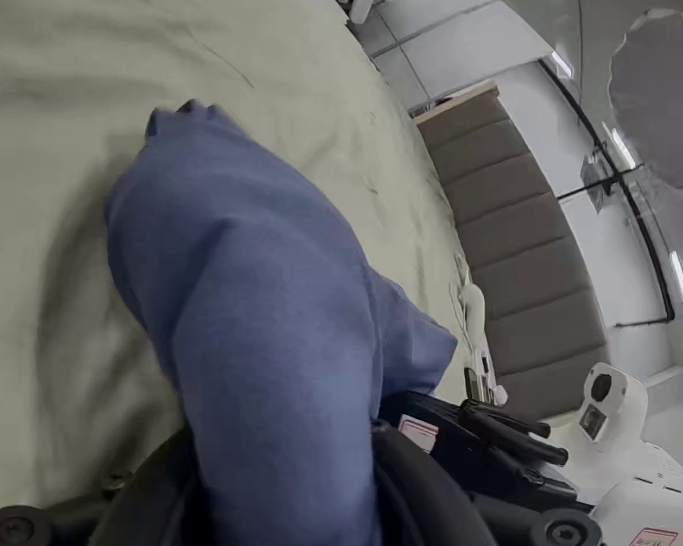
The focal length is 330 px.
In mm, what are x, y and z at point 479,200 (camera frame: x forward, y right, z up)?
(996, 450, 228)

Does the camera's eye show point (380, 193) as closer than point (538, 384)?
Yes

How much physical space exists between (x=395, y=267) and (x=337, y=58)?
0.32 metres

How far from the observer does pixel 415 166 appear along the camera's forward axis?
24.47 inches

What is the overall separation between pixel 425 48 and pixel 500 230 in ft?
8.90

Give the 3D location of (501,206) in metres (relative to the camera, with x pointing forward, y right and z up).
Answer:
(0.955, 0.508, 0.204)

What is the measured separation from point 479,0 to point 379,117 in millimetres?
3506

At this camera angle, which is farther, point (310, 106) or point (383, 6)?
point (383, 6)

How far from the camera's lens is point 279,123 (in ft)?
0.60

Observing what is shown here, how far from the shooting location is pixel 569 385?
29.51 inches

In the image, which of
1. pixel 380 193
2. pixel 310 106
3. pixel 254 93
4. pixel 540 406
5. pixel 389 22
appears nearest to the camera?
pixel 254 93

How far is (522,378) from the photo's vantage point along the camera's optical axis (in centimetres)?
81.6

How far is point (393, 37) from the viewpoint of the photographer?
2.93 metres

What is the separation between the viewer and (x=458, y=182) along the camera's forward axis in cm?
105.0

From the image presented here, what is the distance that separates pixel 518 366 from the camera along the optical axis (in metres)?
0.83

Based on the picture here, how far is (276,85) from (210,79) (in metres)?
0.07

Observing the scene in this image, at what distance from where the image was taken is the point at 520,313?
86.0 cm
